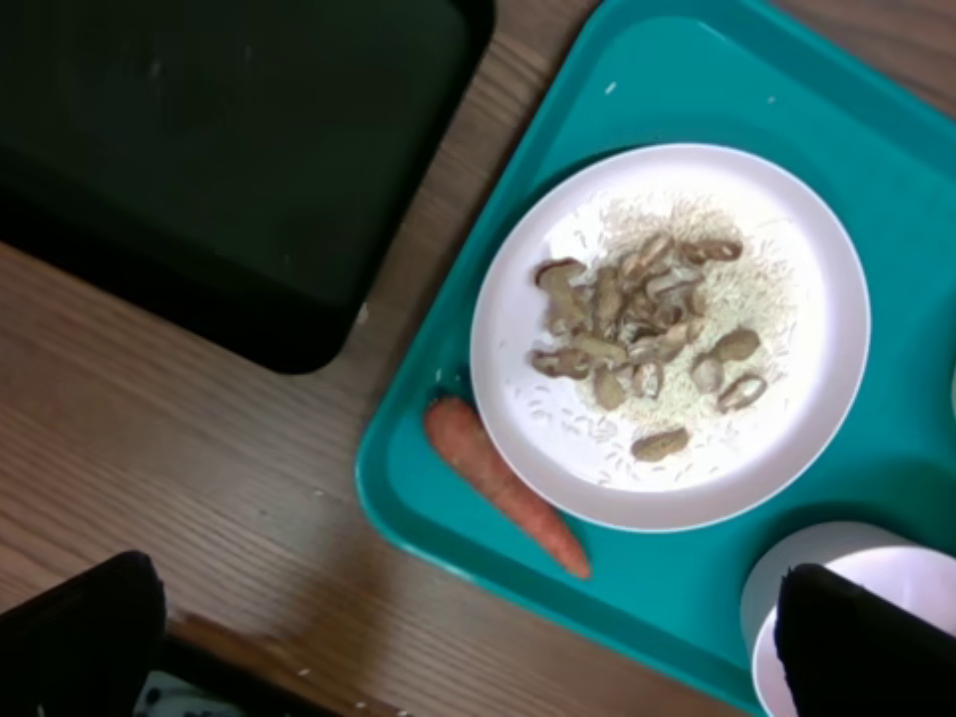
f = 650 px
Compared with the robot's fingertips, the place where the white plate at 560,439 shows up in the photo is higher.
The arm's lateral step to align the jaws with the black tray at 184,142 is 13 cm left.
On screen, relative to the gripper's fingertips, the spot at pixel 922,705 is lower.
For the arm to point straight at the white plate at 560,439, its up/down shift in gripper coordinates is 11 cm down.
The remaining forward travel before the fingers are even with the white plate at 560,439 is 21 cm.
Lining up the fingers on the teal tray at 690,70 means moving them 10 cm right and 6 cm up.
